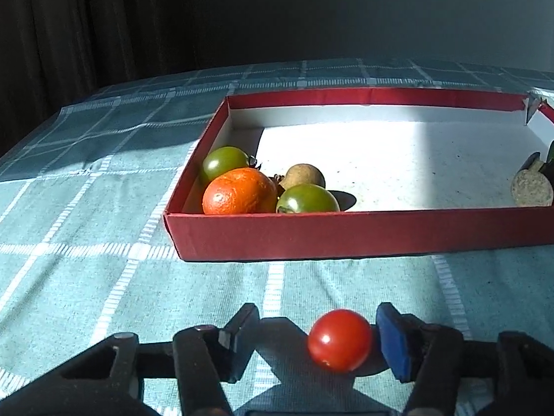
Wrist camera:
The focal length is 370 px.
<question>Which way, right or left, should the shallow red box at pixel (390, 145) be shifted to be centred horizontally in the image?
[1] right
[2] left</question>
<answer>[2]</answer>
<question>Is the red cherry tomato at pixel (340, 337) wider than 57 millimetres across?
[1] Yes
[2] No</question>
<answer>[2]</answer>
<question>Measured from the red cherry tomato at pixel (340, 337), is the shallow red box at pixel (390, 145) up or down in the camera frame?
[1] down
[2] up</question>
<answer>[2]</answer>
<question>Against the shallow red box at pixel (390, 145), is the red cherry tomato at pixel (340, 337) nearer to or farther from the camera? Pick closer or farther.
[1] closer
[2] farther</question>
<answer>[1]</answer>
